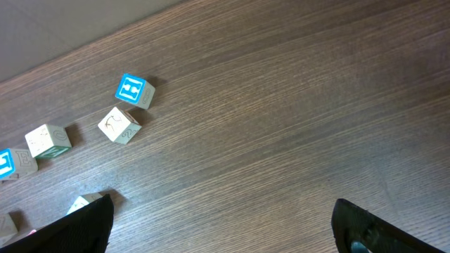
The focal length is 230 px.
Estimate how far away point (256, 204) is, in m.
0.259
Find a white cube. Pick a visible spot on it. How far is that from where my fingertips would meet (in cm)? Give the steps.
Where the fingertips would meet: pixel (222, 209), depth ≈ 9.5 cm
White cube: pixel (117, 125), depth ≈ 26.0 cm
Forward = object depth - fingertip depth = 26.0 - 9.5 = 16.5 cm
Right of the fingertips ≈ -12.0 cm
Down from the fingertips ≈ -3.5 cm
Distance = √(forward² + right² + down²) = √(16.5² + (-12.0)² + (-3.5)²) = 20.7 cm
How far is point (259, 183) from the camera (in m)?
0.263
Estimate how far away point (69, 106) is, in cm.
30.4
